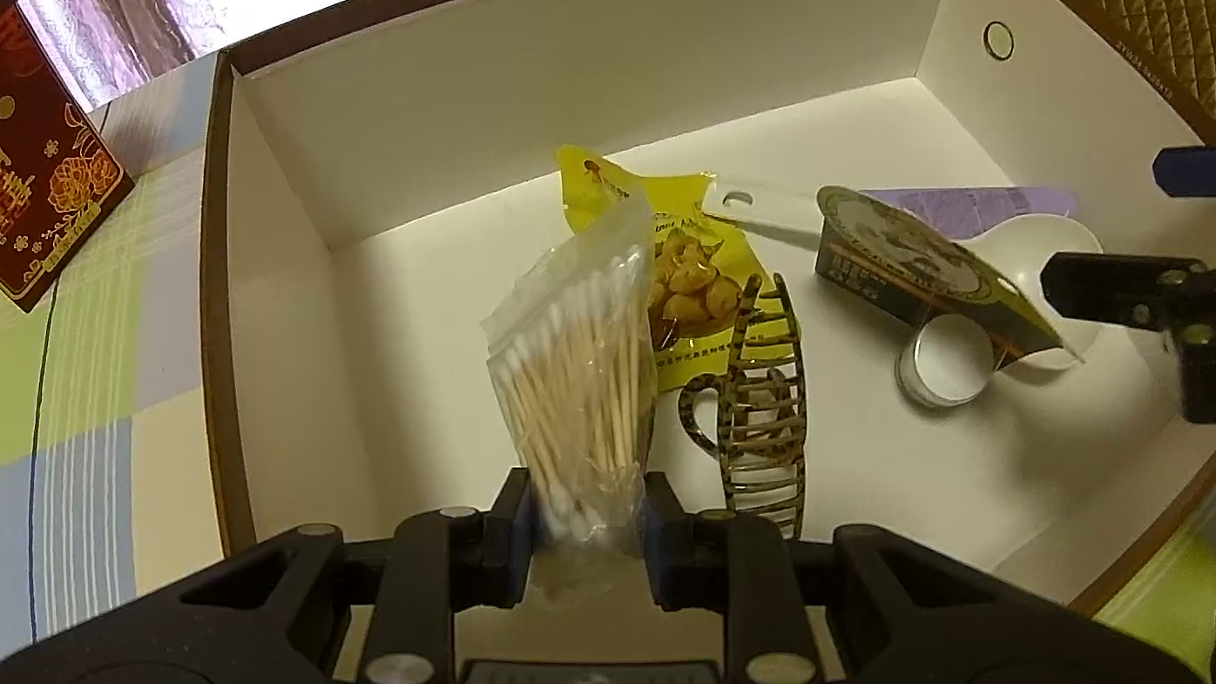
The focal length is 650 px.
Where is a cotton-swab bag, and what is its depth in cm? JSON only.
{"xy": [574, 375], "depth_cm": 14.8}
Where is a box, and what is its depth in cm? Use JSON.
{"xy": [517, 61], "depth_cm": 23.5}
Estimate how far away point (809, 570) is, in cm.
9.0
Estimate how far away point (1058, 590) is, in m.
0.186
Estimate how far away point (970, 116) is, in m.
0.299
